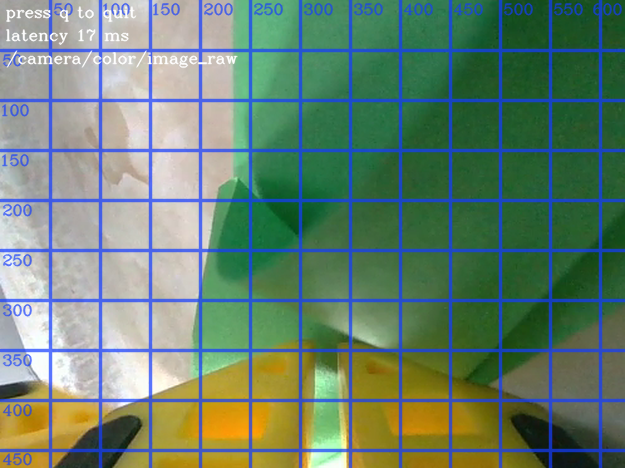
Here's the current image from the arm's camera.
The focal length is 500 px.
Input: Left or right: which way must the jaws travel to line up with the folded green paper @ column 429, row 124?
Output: right
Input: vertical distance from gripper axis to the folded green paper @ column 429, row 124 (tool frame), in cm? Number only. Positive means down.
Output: -5.2
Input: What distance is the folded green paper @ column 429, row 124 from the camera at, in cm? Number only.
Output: 6.2
